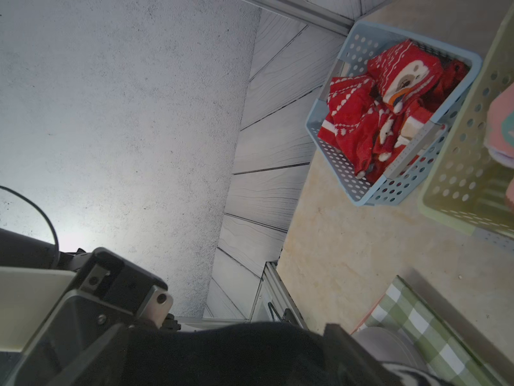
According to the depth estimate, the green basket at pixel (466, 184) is 25.9 cm from the camera.
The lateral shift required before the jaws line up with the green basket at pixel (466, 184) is 28.7 cm right.
